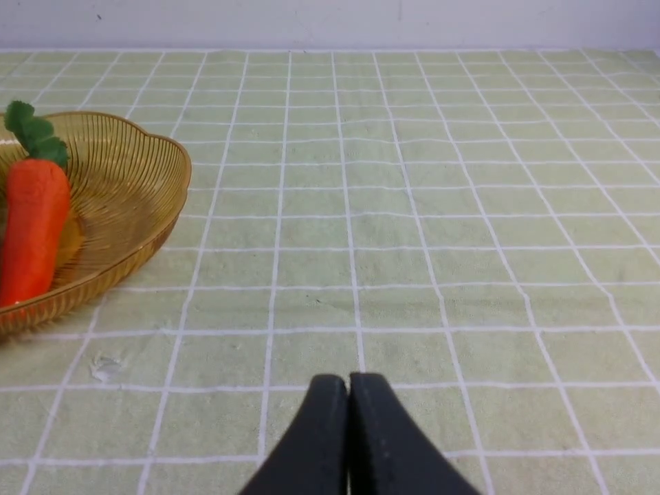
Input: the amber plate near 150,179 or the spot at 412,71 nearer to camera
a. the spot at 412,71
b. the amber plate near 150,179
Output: b
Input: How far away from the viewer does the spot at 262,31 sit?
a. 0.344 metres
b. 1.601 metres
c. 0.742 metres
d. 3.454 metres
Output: c
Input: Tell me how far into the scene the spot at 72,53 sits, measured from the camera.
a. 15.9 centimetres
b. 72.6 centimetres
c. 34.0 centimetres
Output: b
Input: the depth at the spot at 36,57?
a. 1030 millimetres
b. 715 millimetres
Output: b
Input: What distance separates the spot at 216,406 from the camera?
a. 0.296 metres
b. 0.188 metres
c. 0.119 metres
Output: a
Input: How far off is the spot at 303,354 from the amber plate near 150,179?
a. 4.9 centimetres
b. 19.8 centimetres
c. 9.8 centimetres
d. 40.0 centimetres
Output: b
